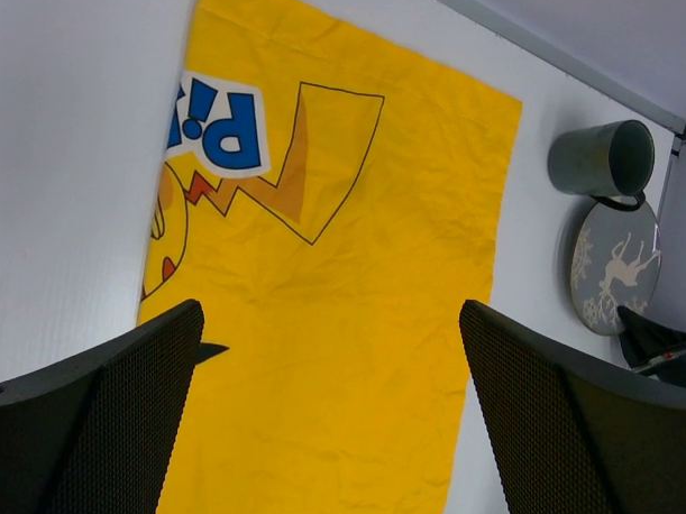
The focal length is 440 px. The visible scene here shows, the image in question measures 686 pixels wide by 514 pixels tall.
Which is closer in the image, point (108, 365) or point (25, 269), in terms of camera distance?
point (108, 365)

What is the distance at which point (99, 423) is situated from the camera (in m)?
0.084

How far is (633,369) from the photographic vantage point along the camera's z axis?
25.77 inches

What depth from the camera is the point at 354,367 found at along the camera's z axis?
471 mm

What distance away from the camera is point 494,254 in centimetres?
54.1

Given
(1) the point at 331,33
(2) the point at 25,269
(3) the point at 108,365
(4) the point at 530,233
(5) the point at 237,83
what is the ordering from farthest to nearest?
(4) the point at 530,233
(1) the point at 331,33
(5) the point at 237,83
(2) the point at 25,269
(3) the point at 108,365

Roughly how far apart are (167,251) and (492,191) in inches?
14.70

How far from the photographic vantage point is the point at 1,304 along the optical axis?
33.0 cm

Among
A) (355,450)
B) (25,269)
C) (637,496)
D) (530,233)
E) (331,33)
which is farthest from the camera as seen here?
(530,233)

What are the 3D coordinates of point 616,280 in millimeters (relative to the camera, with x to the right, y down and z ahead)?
(407, 34, 652)

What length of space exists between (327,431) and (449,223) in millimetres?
265

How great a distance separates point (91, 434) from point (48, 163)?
1.068 ft

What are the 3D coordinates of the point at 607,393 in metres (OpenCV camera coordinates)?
(0.044, 0.023, 0.074)

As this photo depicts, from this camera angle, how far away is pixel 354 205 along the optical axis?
1.470 feet

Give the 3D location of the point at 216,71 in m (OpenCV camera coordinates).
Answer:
(-0.109, -0.160, 0.377)

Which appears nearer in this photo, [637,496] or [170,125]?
[637,496]

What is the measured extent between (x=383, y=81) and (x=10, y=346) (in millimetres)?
405

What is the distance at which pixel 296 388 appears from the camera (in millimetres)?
444

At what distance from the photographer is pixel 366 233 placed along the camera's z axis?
0.457m

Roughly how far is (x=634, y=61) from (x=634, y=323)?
14.31 inches

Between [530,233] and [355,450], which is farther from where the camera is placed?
[530,233]

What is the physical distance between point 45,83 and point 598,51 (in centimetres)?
60.5

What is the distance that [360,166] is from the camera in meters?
0.448
